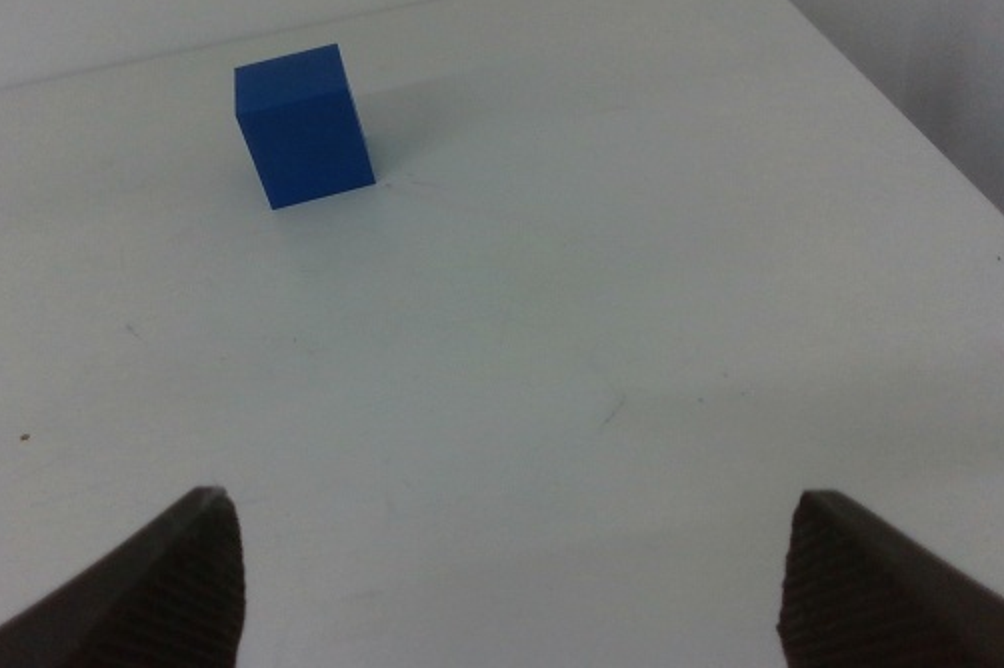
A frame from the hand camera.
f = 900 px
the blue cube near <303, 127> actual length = 7.2 cm
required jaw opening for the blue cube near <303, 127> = 5.1 cm
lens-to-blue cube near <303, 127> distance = 41.0 cm
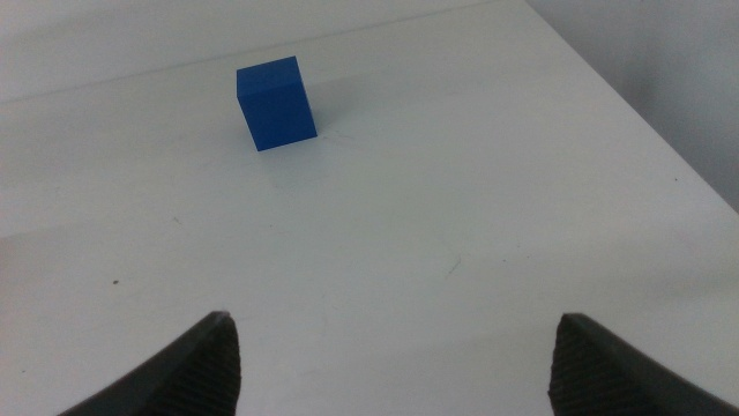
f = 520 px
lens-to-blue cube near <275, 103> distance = 41.1 cm
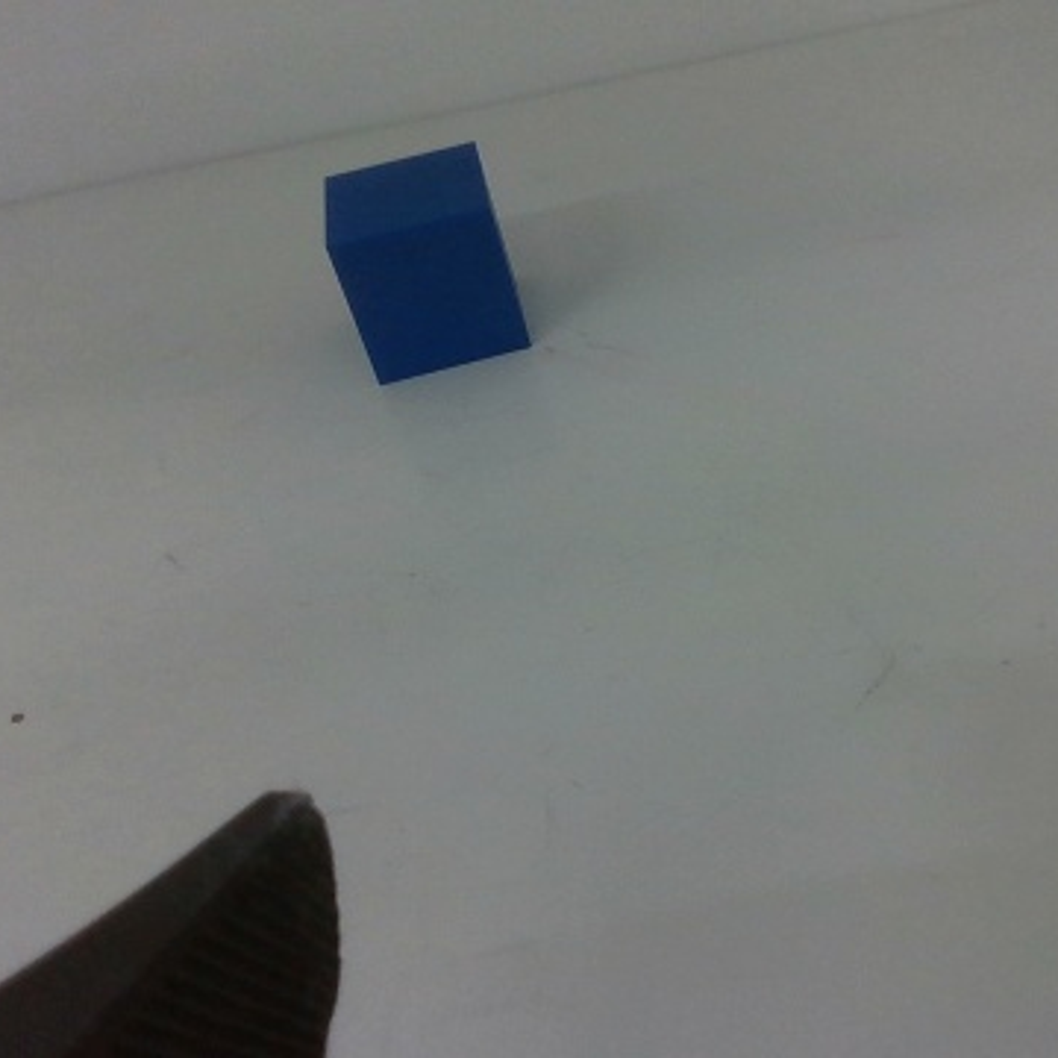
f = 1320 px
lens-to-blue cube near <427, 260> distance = 41.0 cm
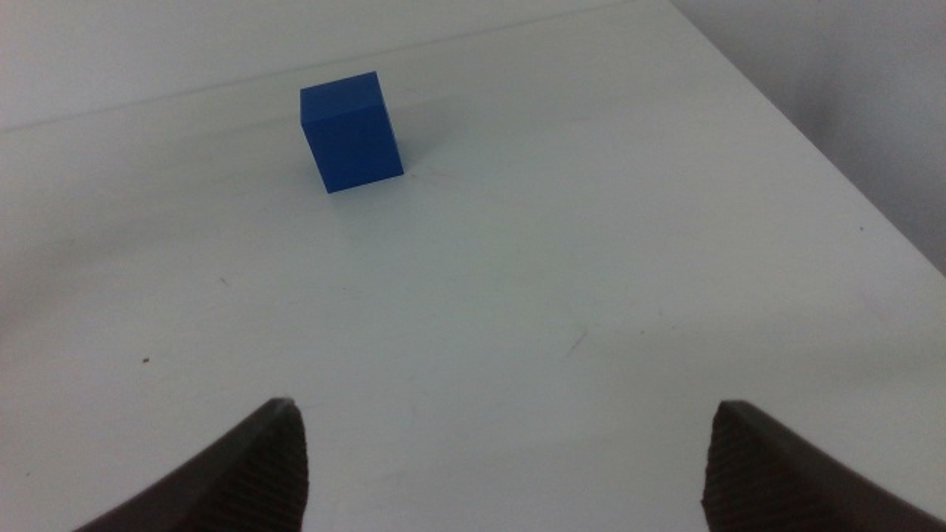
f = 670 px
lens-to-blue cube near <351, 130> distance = 41.1 cm
